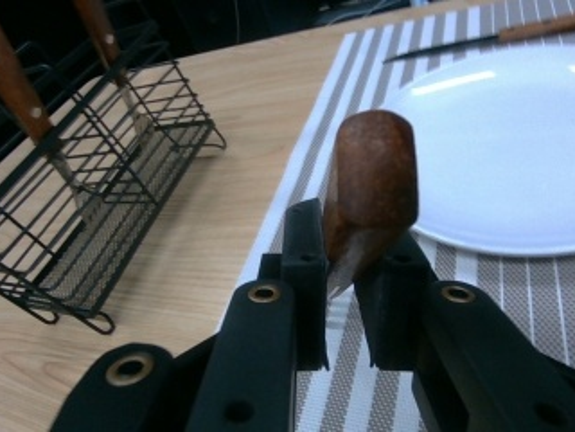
From the camera's viewpoint, the closer of the spot at pixel (214,184) and the spot at pixel (426,162) is the spot at pixel (426,162).
Comparing the spot at pixel (257,326) with the spot at pixel (225,281), the nearer to the camera is the spot at pixel (257,326).
Along the camera's viewing axis, the spot at pixel (367,224) is 6.4 cm out.
The distance between the lens and the spot at pixel (369,402) is 18.9 cm.
